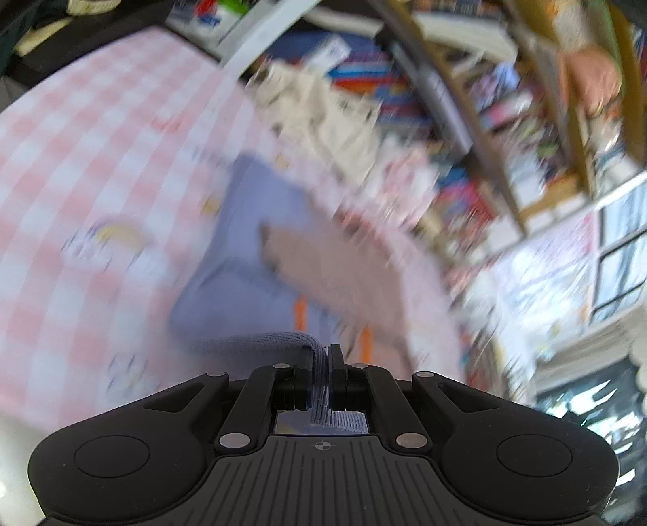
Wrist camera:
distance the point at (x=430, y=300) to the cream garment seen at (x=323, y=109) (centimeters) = 50.1
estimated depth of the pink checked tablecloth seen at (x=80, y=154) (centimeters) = 19.1
